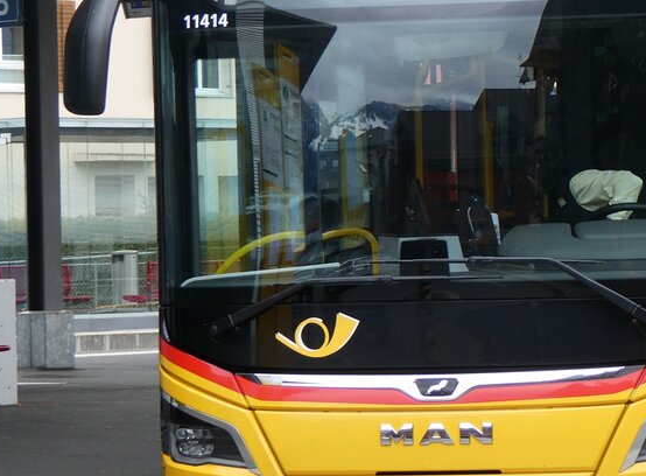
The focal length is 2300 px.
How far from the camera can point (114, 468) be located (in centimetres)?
1418

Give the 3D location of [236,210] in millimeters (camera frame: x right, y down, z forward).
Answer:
(-367, -116, 9740)

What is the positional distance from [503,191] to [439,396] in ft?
2.90

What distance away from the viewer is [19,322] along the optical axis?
82.0 ft

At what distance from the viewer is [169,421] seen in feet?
32.6

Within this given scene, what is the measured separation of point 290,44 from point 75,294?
2960 centimetres

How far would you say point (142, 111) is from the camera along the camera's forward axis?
1986 inches

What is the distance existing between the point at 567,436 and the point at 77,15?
2729 mm

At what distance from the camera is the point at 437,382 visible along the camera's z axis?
948cm

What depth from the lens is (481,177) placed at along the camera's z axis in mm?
9537

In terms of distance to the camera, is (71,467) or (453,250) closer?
(453,250)

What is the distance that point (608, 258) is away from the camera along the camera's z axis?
31.0 feet

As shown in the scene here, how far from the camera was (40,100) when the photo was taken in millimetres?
24110

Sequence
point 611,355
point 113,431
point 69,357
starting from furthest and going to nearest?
1. point 69,357
2. point 113,431
3. point 611,355

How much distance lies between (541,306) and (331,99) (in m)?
1.24

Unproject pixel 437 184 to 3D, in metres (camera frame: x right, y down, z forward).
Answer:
(0.48, -0.22, 9.56)

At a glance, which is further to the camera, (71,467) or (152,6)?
(71,467)

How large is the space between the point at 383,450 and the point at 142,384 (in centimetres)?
1288

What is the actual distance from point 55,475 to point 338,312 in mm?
4605

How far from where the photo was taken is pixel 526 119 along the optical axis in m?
9.54

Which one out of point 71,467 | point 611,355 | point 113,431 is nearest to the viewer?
point 611,355

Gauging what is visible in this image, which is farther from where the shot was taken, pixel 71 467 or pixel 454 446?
pixel 71 467

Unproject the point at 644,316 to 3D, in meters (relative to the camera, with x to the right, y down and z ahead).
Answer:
(1.30, 0.32, 9.31)
